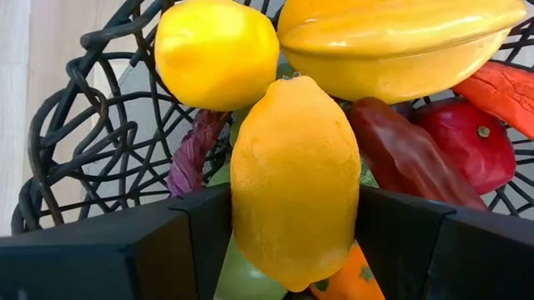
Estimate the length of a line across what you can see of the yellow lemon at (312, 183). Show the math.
Physical size: about 4.5 cm
Edge pixels: (230, 183), (359, 183)
Size in pixels = 359 - 230 = 129 px
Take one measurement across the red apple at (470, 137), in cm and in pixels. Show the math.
Physical size: about 6.2 cm
Edge pixels: (438, 101), (509, 180)
Size in pixels = sqrt((509 - 438)^2 + (180 - 101)^2) = 106 px
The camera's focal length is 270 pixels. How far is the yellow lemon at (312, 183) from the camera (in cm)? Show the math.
Distance = focal length * physical size / size in pixels = 270 * 4.5 / 129 = 9.4 cm
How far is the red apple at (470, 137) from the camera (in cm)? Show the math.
Distance = focal length * physical size / size in pixels = 270 * 6.2 / 106 = 15.8 cm
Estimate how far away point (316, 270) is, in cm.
9.8
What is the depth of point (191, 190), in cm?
11.2
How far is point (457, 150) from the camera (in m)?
0.15
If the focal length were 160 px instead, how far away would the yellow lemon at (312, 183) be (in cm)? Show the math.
Distance = focal length * physical size / size in pixels = 160 * 4.5 / 129 = 5.6 cm
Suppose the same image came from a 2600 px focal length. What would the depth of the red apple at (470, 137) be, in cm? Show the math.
Distance = focal length * physical size / size in pixels = 2600 * 6.2 / 106 = 152.1 cm
